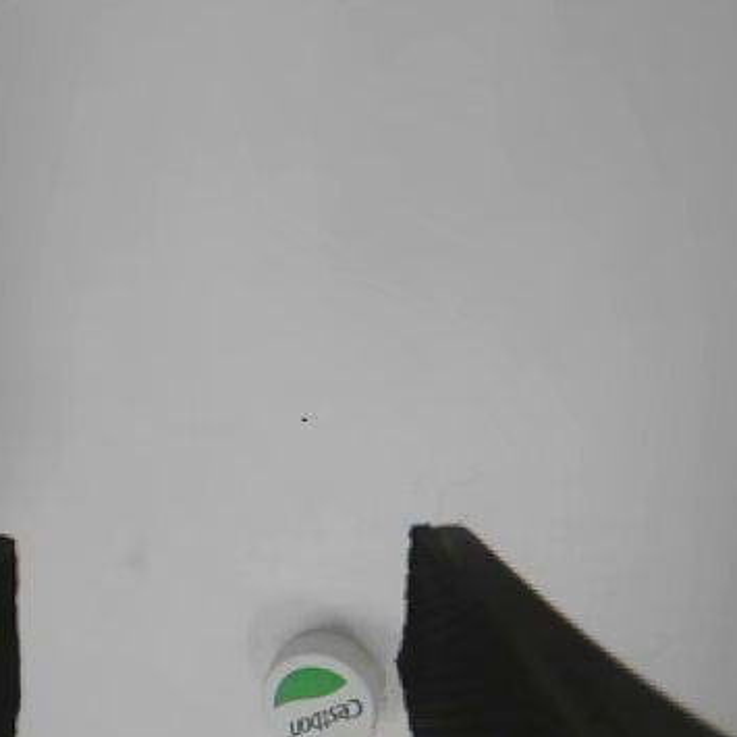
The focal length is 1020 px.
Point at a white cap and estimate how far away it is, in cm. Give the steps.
Position in the image: (322, 688)
Opposite edges: (267, 684), (377, 707)
Size in the image = sqrt((377 - 267)^2 + (707 - 684)^2) = 112 px
Physical size: about 2.8 cm
Distance from the camera = focal length * physical size / size in the image = 1020 * 2.8 / 112 = 25.5 cm
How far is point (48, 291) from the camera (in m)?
0.281
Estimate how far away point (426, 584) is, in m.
0.108
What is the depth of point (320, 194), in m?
0.255
